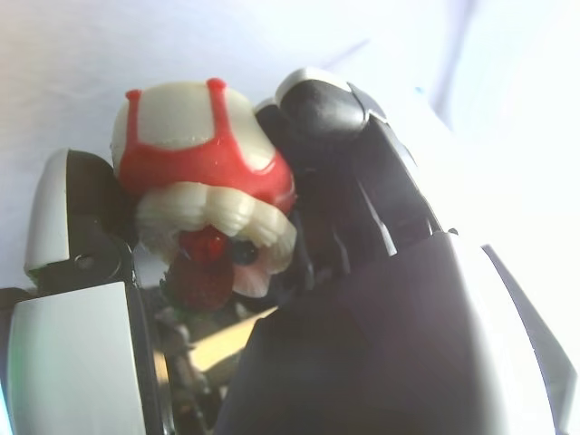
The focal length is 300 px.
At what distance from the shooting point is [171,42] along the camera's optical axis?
18.5cm

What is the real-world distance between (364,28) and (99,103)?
0.698 ft

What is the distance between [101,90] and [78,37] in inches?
1.45

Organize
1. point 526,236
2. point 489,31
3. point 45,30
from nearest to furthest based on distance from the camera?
point 45,30 < point 489,31 < point 526,236

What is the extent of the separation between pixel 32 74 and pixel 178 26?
86mm

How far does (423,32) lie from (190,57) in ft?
0.73

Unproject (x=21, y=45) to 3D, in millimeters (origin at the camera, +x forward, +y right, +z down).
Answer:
(147, -149, -96)

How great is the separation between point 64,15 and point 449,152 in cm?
25.2

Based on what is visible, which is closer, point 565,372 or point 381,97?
point 381,97

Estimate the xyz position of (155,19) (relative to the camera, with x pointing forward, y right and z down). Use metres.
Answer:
(0.168, -0.089, -0.122)

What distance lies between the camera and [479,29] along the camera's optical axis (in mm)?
298

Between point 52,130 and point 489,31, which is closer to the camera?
point 52,130

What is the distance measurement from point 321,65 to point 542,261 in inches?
18.09

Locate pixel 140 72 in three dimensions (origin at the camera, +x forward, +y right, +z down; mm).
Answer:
(192, -110, -104)

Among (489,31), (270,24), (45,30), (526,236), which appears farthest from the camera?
(526,236)

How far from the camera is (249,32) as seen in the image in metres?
0.20

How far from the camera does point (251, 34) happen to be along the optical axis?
20.6cm

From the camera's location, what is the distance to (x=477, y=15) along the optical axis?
0.953ft

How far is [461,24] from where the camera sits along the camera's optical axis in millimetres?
302

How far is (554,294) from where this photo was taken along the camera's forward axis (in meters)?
0.47

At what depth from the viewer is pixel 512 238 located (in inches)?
19.68

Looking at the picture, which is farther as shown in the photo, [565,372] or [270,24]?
[565,372]

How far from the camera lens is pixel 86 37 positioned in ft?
0.52
